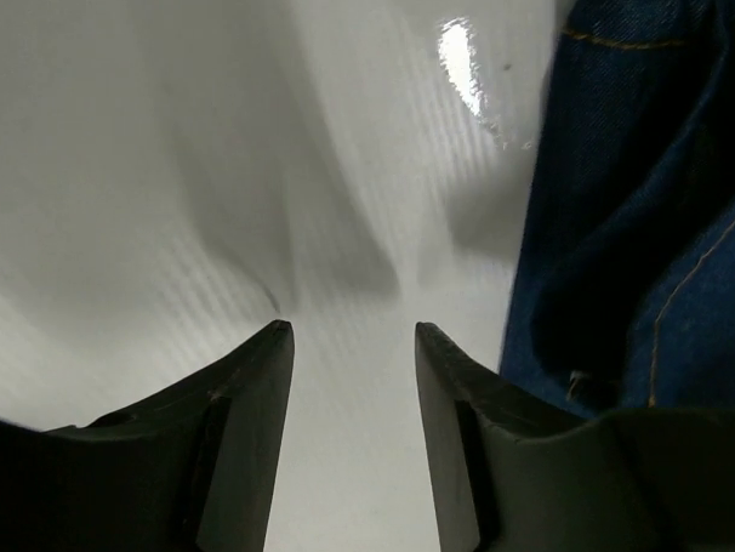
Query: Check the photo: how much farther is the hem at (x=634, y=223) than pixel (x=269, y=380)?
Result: Close to 3.0cm.
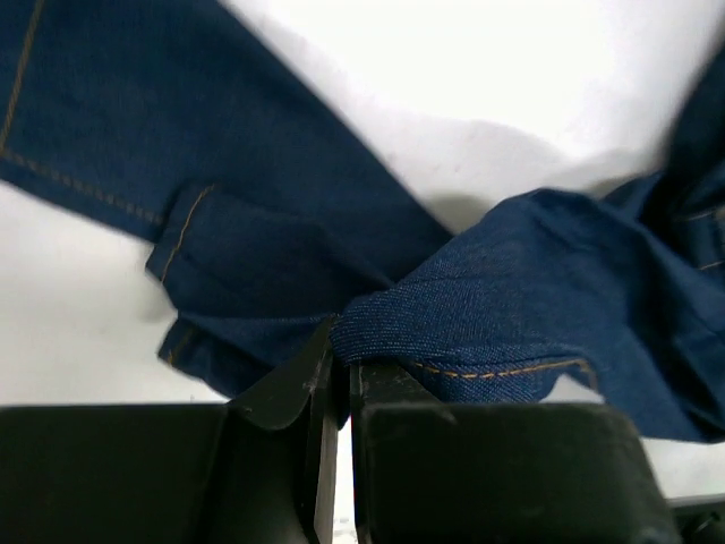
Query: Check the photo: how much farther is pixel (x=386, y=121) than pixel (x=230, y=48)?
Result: Close to 4.2cm.
